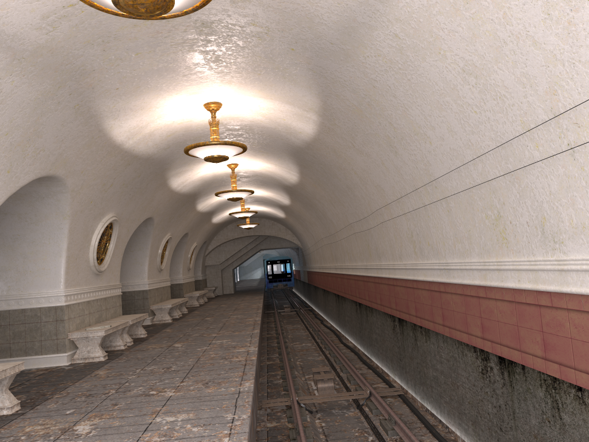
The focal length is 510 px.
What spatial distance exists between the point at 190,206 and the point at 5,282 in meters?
8.09

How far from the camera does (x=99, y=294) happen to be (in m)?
10.2

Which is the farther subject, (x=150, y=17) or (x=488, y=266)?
(x=488, y=266)

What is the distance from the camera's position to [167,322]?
570 inches

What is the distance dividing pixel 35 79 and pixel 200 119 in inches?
148

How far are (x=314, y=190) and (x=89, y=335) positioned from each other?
662 cm

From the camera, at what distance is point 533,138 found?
149 inches

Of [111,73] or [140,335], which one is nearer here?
[111,73]

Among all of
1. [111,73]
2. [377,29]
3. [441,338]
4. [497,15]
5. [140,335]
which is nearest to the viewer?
[497,15]

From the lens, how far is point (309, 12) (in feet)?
16.2

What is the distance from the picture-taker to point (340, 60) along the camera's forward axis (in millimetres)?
5594

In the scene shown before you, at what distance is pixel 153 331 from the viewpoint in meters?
12.5

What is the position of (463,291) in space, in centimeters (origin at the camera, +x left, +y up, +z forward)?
(-192, -80, 579)

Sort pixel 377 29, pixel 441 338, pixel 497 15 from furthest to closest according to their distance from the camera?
pixel 441 338
pixel 377 29
pixel 497 15

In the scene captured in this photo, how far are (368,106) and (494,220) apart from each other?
2.23 m

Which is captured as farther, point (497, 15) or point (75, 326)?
point (75, 326)

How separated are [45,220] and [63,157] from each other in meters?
1.68

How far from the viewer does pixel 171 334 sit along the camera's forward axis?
1147 centimetres

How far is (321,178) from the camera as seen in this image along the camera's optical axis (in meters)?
11.4

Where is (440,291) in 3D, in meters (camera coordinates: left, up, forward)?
(-1.88, -0.90, 6.54)

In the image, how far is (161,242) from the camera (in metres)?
15.6

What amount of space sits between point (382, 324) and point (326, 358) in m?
3.00

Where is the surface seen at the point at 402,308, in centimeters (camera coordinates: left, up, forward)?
(-180, -145, 846)
